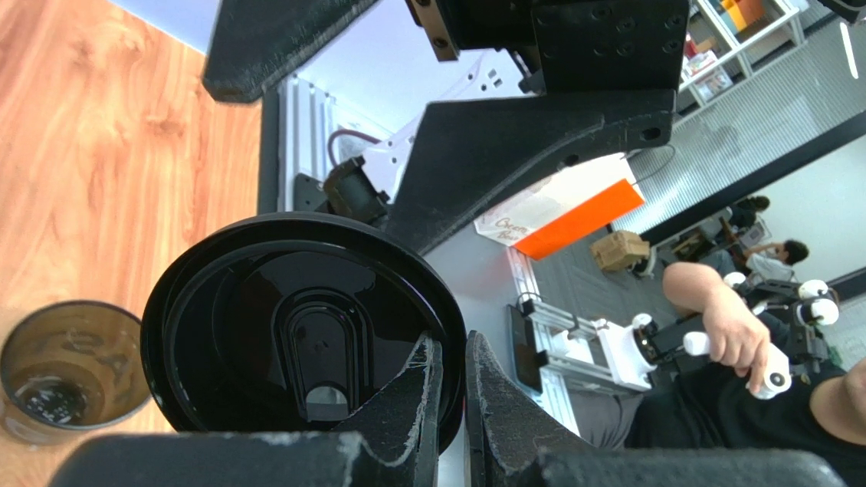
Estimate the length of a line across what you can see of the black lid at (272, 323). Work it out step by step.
True size ≈ 8.5 cm
Endpoints: (144, 313), (465, 338)
Apparent size = √((465 − 144)² + (338 − 313)²) = 322 px
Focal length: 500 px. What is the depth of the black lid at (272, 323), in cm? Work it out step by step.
Distance = focal length × true size ÷ apparent size = 500 × 8.5 ÷ 322 = 13.2 cm
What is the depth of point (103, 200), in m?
0.48
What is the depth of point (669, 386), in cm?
117.0
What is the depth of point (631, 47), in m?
0.17
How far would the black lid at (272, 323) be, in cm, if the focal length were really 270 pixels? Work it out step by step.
Distance = focal length × true size ÷ apparent size = 270 × 8.5 ÷ 322 = 7.1 cm
